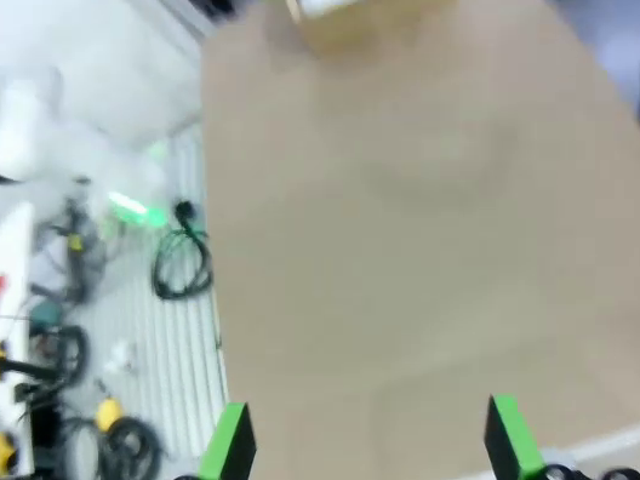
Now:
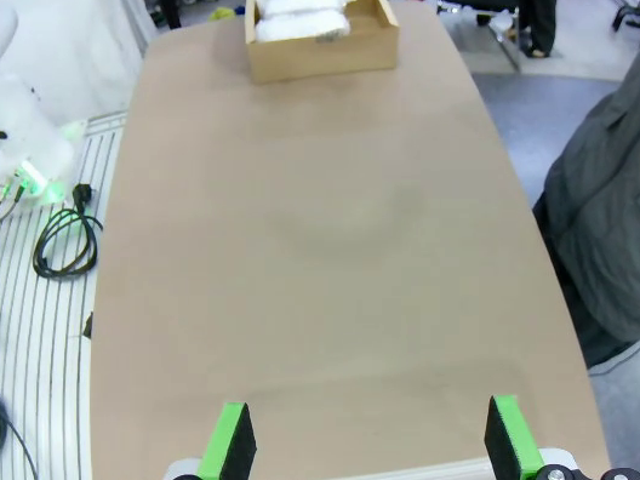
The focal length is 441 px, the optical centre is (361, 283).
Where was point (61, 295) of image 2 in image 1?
[189, 313]
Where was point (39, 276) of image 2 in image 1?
[164, 300]
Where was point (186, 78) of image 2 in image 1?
[248, 72]
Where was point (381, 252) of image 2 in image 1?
[495, 206]
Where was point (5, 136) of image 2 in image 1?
[88, 181]
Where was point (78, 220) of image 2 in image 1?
[188, 237]
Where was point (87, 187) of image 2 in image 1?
[188, 203]
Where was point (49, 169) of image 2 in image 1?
[143, 196]
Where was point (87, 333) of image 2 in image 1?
[220, 345]
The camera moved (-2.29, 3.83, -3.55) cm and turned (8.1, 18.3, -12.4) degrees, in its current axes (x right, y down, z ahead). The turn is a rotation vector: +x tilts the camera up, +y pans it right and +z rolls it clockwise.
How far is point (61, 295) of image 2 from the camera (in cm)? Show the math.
In image 1: (189, 313)
Lens distortion: too large to triangulate
Estimated depth ≈ 65.3 cm
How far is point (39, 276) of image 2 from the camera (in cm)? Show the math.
In image 1: (164, 300)
Lens distortion: too large to triangulate
Estimated depth ≈ 66.8 cm
